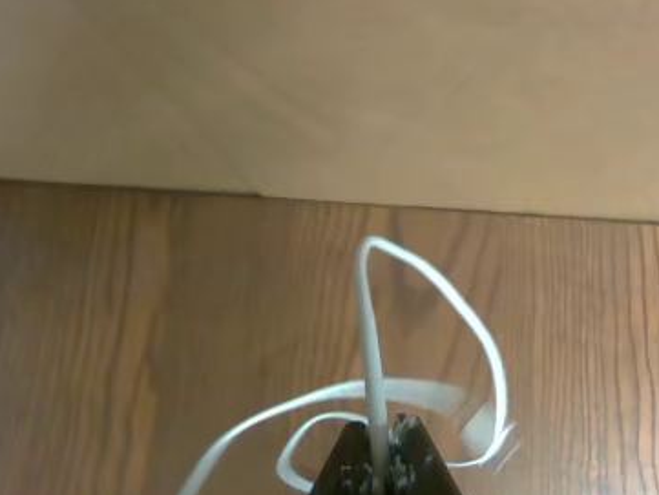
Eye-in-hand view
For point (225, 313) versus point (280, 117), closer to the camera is point (280, 117).
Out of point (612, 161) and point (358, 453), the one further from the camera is point (612, 161).
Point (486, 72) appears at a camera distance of 28.4 cm.
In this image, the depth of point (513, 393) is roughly 45.4 cm.
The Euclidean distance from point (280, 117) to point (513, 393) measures 27.5 cm.
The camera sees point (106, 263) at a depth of 55.4 cm.
